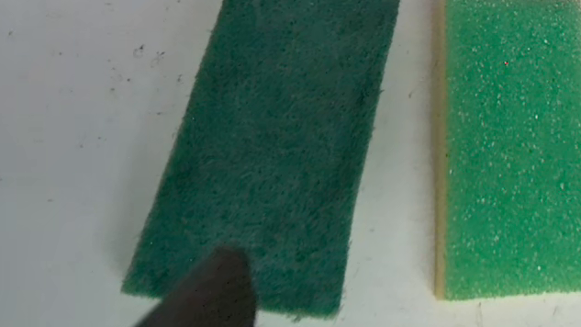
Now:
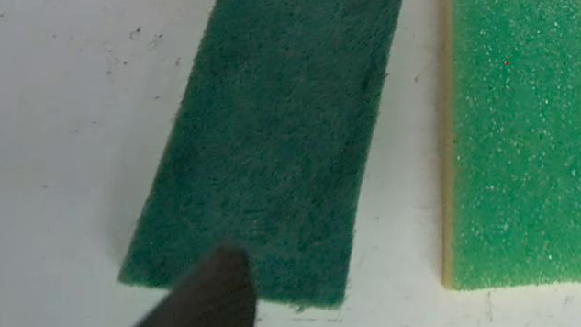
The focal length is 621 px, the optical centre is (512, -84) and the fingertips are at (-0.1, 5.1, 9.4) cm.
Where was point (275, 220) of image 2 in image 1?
[273, 232]
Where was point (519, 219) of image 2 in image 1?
[509, 232]
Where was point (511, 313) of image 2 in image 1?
[501, 323]
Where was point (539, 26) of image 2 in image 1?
[529, 43]
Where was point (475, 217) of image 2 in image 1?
[467, 229]
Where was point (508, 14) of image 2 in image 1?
[499, 31]
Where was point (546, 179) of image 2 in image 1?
[535, 192]
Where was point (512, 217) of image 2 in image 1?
[502, 229]
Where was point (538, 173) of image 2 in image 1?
[527, 186]
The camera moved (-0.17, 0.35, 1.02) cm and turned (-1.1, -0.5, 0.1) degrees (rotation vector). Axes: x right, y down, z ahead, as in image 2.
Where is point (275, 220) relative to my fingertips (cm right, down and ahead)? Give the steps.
Match in image 1: (273, 232)
Lens distortion: small
Without the rotation = (273, 232) rotated by (1.1, 0.5, -0.1) degrees = (282, 217)
Disparity in x = 282 - 275 = 7 px, too small to triangulate
Depth by eye: about 20.6 cm
Right of the camera: about -7.9 cm
Down from the camera: about 9.5 cm
Offset = (right, down, depth) - fingertips = (-7.9, 9.5, 20.6) - (-0.1, 5.1, 9.4) = (-7.8, 4.4, 11.2) cm
Would the fingertips close on that exact spot? no
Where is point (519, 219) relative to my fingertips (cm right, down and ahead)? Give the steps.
Match in image 1: (509, 232)
Lens distortion: small
Without the rotation = (509, 232) rotated by (1.1, 0.5, -0.1) degrees = (515, 217)
Disparity in x = 515 - 519 = -4 px, too small to triangulate
Depth by eye: about 23.5 cm
Right of the camera: about 0.2 cm
Down from the camera: about 10.8 cm
Offset = (right, down, depth) - fingertips = (0.2, 10.8, 23.5) - (-0.1, 5.1, 9.4) = (0.3, 5.7, 14.1) cm
Would the fingertips close on that exact spot? no
